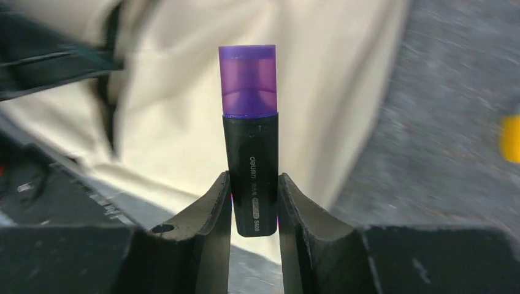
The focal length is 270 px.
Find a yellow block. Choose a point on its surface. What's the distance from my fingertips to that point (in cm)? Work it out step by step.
Where the fingertips would meet: pixel (255, 177), depth ≈ 15.0 cm
Yellow block: pixel (509, 140), depth ≈ 23.7 cm
Forward = object depth - fingertip depth = 23.7 - 15.0 = 8.7 cm
Right of the fingertips ≈ 22.8 cm
Down from the fingertips ≈ -2.3 cm
Total distance = √(forward² + right² + down²) = √(8.7² + 22.8² + (-2.3)²) = 24.5 cm
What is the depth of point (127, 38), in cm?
25.0
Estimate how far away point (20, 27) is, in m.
0.202
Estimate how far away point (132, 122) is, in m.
0.229
